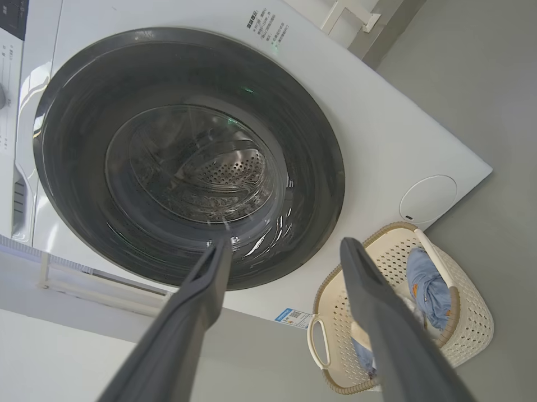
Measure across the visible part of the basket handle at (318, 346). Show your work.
Physical size ≈ 9.8 cm
Opposite edges: (313, 314), (322, 369)
Size in pixels = sqrt((322 - 313)^2 + (369 - 314)^2) = 56 px
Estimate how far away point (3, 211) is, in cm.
46.1
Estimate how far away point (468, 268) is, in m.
0.47
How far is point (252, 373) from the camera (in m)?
0.91
